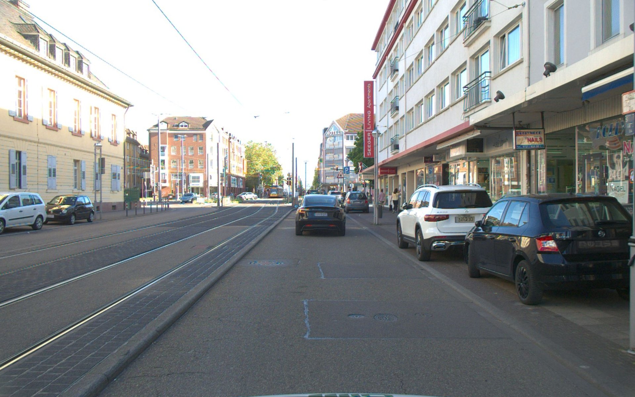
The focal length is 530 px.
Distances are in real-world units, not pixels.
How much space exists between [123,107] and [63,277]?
40241 mm

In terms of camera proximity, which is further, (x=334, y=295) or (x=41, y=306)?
(x=334, y=295)

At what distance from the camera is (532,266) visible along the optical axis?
7237 millimetres

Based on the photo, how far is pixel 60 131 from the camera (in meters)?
34.8

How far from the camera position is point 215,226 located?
2313 centimetres

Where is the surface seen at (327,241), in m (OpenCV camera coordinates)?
(0.14, 1.39, 16.86)

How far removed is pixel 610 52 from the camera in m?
8.59

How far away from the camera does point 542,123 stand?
1296 centimetres

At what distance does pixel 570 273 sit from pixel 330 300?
3210 millimetres

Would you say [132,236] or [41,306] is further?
[132,236]

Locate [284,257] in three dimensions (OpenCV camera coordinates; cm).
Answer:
(-89, 140, 1252)

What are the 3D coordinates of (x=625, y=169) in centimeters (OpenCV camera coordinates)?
(646, -52, 1139)

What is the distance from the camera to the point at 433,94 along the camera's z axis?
30777 millimetres

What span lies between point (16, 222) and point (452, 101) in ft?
65.5

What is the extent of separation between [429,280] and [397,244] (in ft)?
20.2

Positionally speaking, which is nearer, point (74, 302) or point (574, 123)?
point (74, 302)

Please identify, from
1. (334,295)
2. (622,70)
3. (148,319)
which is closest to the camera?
(148,319)

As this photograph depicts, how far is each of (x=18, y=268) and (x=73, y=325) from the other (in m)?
5.59

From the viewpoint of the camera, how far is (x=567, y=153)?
51.7ft

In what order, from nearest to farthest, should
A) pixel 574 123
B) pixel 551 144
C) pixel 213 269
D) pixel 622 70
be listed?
pixel 622 70
pixel 213 269
pixel 574 123
pixel 551 144

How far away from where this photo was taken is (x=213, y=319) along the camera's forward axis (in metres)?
6.46

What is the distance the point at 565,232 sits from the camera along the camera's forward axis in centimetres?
692

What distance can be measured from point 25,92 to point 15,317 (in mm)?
28856
